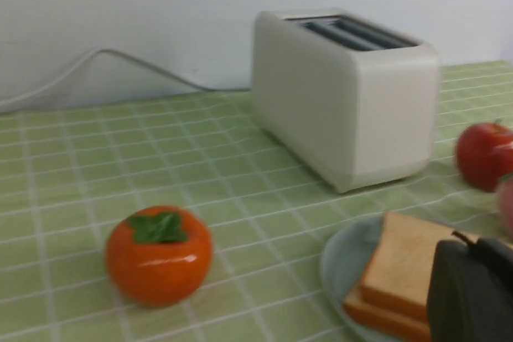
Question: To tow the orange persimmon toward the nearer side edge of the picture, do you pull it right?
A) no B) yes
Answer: A)

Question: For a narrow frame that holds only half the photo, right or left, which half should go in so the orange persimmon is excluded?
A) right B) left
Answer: A)

